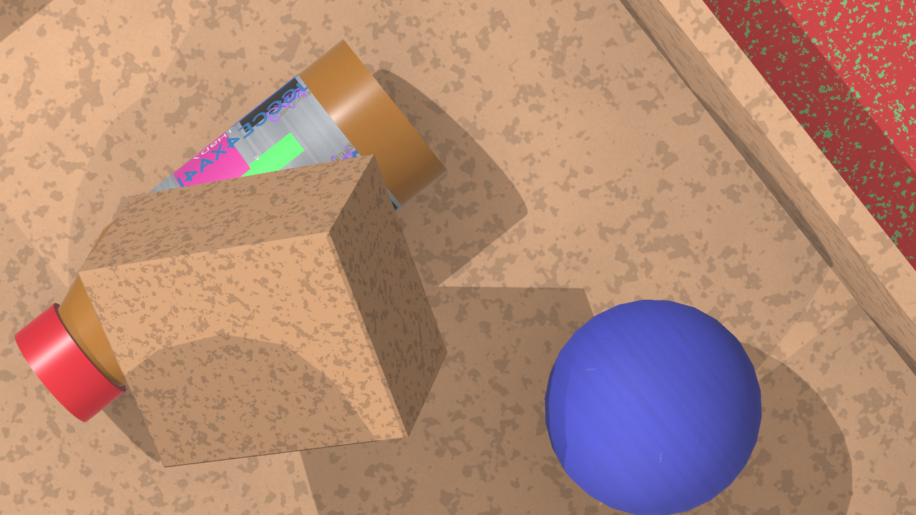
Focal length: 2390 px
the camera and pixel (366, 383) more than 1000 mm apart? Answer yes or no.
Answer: no
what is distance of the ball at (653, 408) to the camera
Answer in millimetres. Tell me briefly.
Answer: Around 599 mm.
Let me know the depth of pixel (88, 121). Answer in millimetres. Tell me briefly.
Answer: Estimated at 653 mm.
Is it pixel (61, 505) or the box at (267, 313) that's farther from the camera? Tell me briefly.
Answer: Probably pixel (61, 505).
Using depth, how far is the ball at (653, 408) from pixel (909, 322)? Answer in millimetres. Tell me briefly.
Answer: That's roughly 67 mm.
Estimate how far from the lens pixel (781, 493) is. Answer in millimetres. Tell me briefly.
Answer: About 656 mm from the camera.
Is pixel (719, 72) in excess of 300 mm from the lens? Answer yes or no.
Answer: yes
